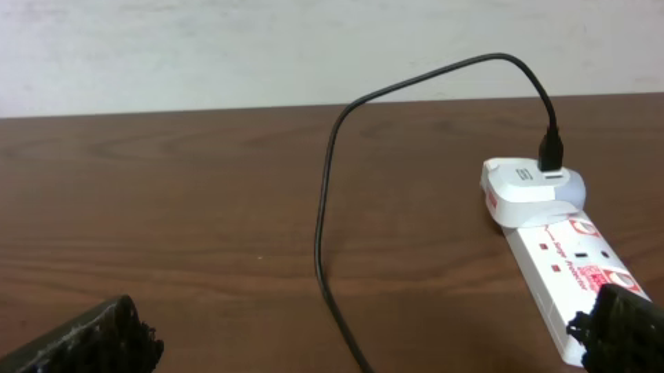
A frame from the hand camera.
Checking the surface at (24, 336) against the surface at (642, 30), the farther from the camera turns out to be the surface at (642, 30).
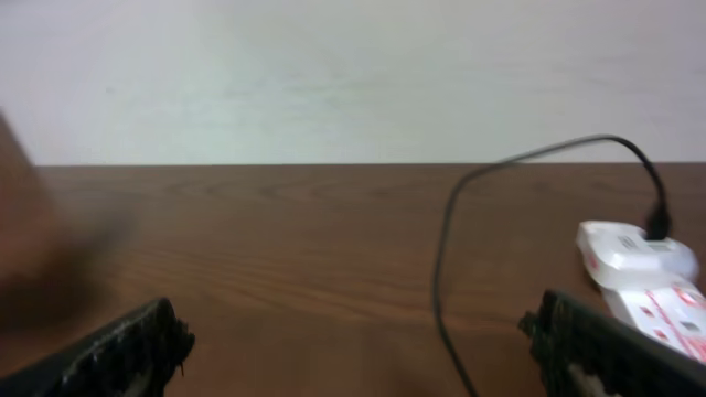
Checking the surface at (130, 373) against the surface at (234, 275), the farther from the camera turns out to be the surface at (234, 275).
